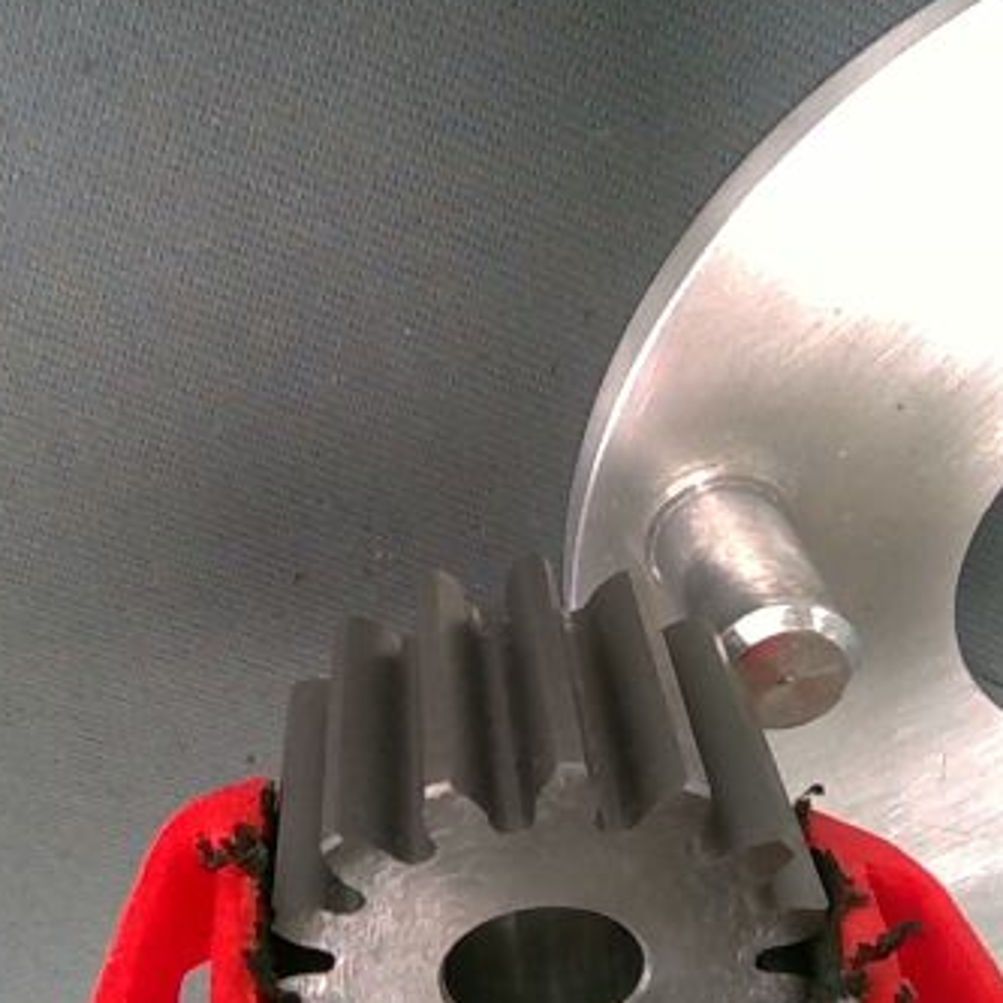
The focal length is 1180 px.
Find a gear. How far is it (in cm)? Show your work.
Location: (543, 853)
Opposite edges: (276, 884), (788, 806)
Span in pixels = √((788 - 276)² + (884 - 806)²) = 518 px
Physical span ≈ 3.5 cm
Distance = focal length × physical span / span in pixels = 1180 × 3.5 / 518 = 8.0 cm
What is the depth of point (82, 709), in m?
0.15
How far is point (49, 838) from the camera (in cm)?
16.3
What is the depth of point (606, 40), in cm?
11.2
